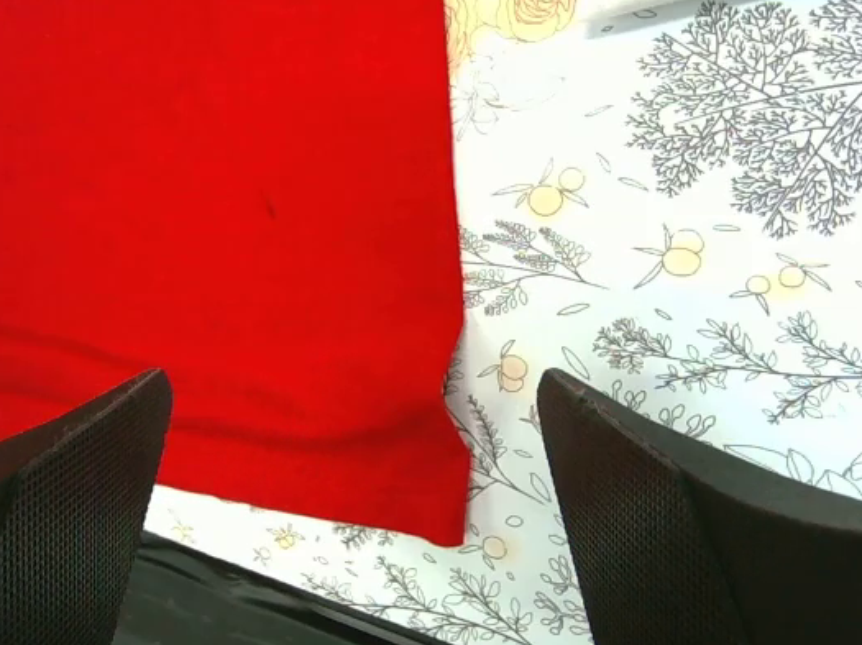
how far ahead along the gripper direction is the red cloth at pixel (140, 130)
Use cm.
17.3 centimetres.
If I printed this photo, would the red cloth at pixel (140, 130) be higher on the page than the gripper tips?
Yes.
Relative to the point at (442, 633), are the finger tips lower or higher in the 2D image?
Higher.
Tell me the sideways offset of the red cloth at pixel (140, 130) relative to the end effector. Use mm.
Left 101 millimetres.
